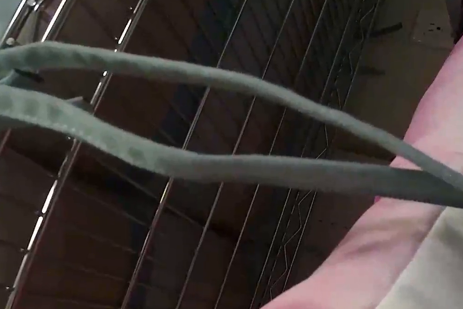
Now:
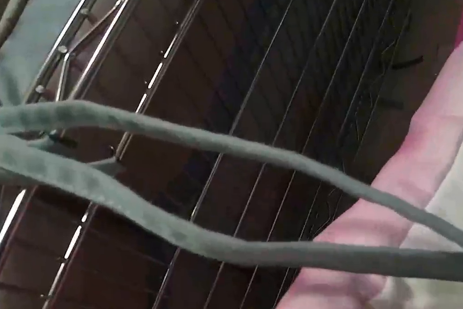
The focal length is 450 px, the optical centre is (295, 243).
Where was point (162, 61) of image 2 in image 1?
[131, 16]
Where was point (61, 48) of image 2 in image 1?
[29, 1]
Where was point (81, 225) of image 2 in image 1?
[58, 179]
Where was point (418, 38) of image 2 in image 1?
[397, 5]
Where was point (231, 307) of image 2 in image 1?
[217, 273]
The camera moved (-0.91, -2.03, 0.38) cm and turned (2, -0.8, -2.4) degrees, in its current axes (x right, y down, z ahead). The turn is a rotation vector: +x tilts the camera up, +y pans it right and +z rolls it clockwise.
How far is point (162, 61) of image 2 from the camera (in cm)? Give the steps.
In image 1: (131, 16)
Lens distortion: too large to triangulate
Depth by eye ≈ 23.5 cm
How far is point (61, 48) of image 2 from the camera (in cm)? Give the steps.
In image 1: (29, 1)
Lens distortion: too large to triangulate
Depth by eye ≈ 17.9 cm
